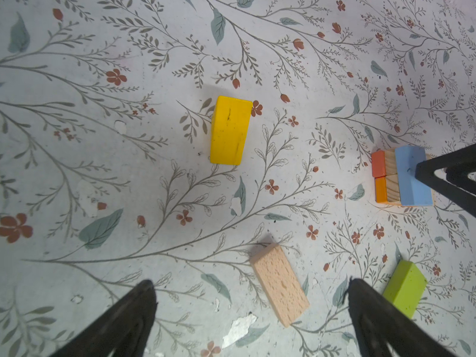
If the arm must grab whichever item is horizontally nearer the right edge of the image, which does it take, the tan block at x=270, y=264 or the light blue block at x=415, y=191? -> The light blue block.
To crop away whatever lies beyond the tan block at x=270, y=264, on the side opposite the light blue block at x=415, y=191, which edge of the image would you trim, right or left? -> Left.
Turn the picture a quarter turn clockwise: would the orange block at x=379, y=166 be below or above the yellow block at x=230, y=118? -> Below.
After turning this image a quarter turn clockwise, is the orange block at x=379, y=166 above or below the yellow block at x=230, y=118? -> Below.
